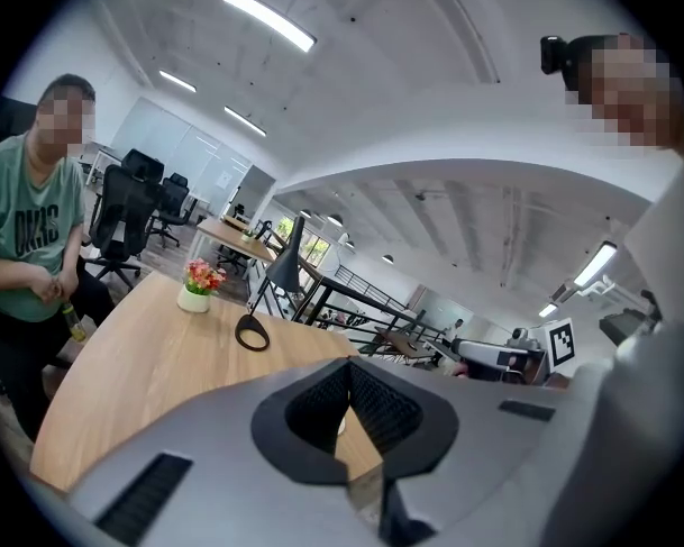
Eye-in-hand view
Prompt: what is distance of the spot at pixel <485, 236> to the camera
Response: 3.1 meters

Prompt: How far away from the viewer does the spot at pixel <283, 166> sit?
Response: 4.5 meters

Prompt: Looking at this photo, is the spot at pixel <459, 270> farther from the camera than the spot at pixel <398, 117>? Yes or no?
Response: Yes

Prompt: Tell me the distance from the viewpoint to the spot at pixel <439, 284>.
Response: 5.4 meters

